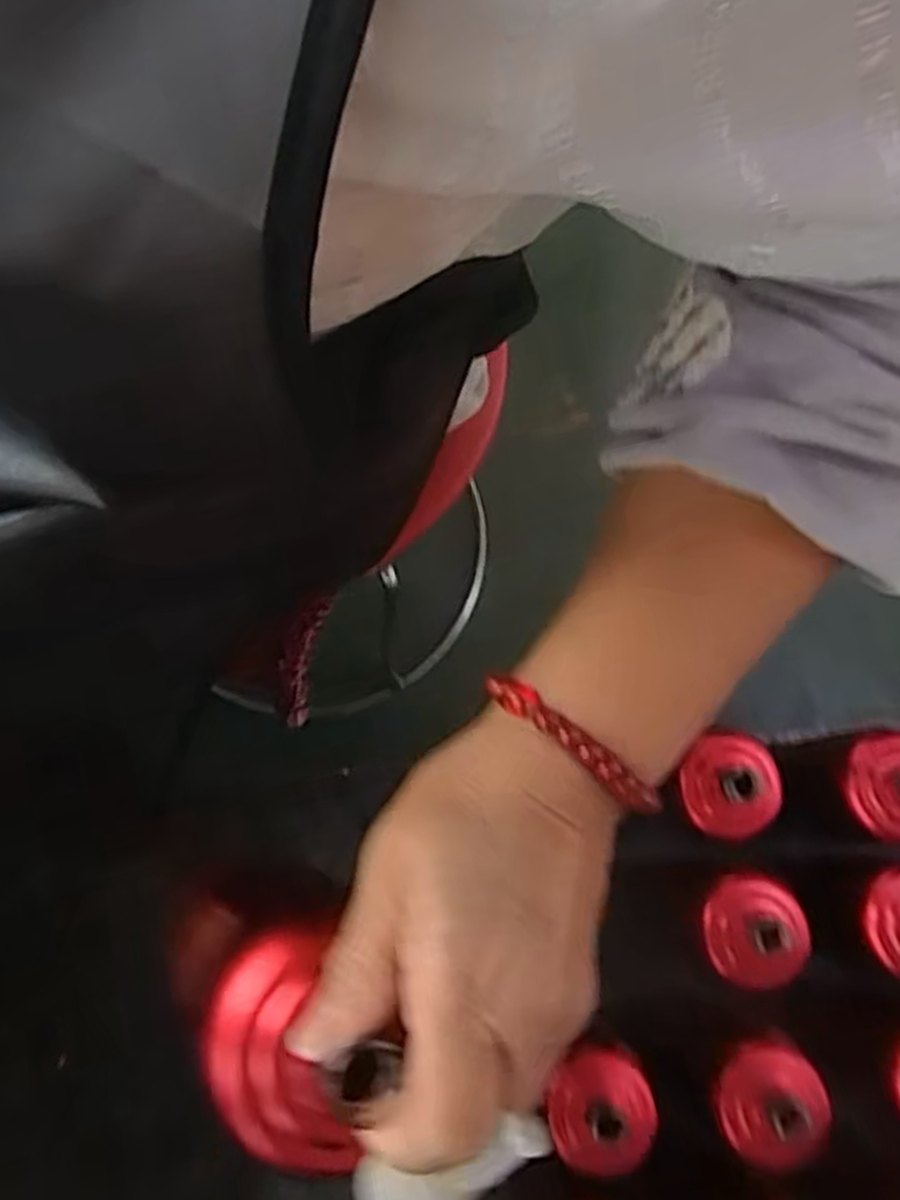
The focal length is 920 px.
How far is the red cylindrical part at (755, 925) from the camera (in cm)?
62.2
